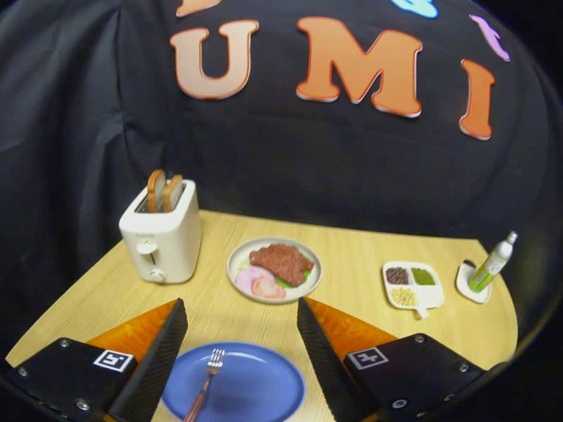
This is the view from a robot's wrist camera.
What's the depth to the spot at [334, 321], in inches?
4.5 in

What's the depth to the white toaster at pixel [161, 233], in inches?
14.0 in

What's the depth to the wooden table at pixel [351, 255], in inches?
22.8 in

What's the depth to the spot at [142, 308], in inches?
13.9 in

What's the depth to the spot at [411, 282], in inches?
18.5 in

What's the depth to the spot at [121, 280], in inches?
15.9 in

